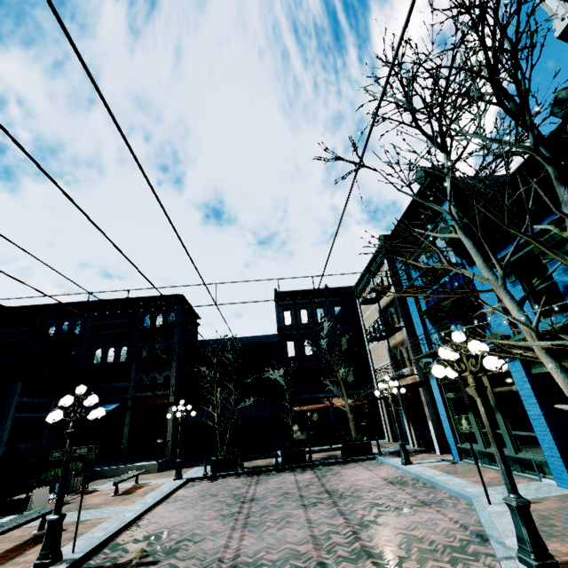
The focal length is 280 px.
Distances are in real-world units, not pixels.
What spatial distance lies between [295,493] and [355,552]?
5096 mm

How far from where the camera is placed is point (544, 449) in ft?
26.2

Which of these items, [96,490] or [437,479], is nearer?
[437,479]

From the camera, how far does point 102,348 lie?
22.3 m

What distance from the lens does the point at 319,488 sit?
10531mm

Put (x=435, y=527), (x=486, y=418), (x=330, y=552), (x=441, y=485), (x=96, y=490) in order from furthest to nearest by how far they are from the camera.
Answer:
(x=96, y=490), (x=441, y=485), (x=435, y=527), (x=330, y=552), (x=486, y=418)

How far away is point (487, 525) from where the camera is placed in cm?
584

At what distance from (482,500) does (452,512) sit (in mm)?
928

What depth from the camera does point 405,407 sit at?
17359 millimetres

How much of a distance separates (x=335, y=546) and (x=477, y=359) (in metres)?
4.89

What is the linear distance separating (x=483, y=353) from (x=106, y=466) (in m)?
21.3

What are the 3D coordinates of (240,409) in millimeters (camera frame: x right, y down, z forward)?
(-3502, 10011, 22641)

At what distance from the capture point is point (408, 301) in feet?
50.0

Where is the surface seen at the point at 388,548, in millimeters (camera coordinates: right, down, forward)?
(2080, 5284, 5664)

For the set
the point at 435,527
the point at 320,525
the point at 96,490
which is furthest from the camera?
the point at 96,490

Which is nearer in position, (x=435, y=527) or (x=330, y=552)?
(x=330, y=552)

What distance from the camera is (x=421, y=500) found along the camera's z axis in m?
8.15

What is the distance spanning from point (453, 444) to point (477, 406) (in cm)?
242

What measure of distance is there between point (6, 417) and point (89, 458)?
13.5 meters

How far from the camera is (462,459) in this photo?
38.8ft

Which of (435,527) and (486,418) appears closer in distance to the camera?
(486,418)

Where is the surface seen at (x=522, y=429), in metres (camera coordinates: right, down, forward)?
(7.57, 4.61, 9.02)

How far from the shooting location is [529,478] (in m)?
8.63
